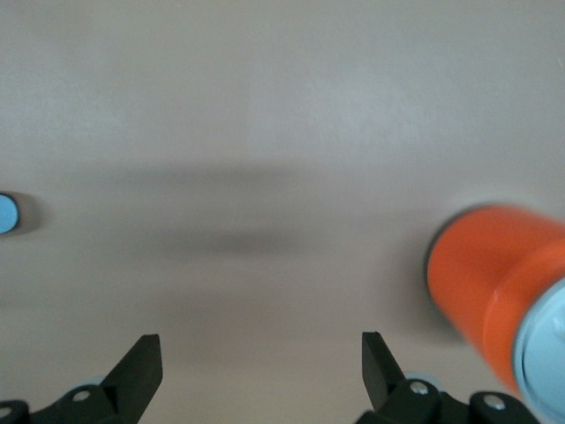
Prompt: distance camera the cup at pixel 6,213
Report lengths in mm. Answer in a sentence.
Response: The distance from the camera to the cup at pixel 6,213 is 503 millimetres.

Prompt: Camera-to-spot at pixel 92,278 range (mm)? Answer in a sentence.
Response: The camera's distance to the spot at pixel 92,278 comes out to 531 millimetres.

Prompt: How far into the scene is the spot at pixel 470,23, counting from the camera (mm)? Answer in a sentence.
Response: The spot at pixel 470,23 sits 415 millimetres from the camera.

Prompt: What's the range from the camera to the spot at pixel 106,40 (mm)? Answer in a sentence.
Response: The camera sees the spot at pixel 106,40 at a depth of 453 millimetres.

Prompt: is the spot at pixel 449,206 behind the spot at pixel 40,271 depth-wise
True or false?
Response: false

